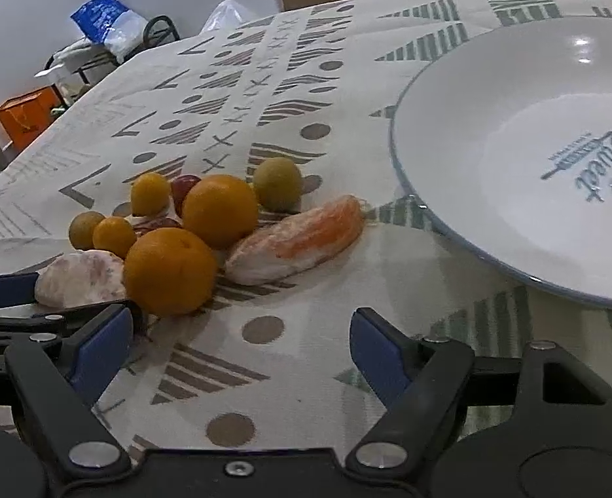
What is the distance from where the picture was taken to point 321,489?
0.179ft

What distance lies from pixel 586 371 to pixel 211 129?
0.30 m

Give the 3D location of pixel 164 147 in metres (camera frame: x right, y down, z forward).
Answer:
(-0.100, -0.072, 0.333)

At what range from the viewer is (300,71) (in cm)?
36.4

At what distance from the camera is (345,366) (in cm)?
17.8

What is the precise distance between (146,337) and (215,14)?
63.34 inches

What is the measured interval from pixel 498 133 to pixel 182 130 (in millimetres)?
226

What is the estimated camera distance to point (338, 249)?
8.52 inches

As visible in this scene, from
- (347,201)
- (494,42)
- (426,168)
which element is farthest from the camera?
(494,42)

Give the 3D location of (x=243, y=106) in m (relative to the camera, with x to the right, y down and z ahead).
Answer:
(-0.045, -0.104, 0.346)

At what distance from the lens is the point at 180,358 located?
203 millimetres

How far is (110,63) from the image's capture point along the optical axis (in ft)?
6.12

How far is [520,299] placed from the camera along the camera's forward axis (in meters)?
0.17

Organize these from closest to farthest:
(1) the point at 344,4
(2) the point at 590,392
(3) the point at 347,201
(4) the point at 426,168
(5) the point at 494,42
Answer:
(2) the point at 590,392, (4) the point at 426,168, (3) the point at 347,201, (5) the point at 494,42, (1) the point at 344,4

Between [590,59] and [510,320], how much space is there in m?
0.17

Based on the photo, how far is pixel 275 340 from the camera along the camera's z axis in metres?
0.20

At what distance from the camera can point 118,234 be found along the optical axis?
0.843 ft

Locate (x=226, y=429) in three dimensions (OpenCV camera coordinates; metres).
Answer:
(-0.028, 0.067, 0.171)

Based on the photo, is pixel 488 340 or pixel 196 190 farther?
pixel 196 190

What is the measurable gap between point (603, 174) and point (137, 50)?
1902 millimetres

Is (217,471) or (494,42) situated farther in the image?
(494,42)

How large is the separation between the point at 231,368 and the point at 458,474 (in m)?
0.15

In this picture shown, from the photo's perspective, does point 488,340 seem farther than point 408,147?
No
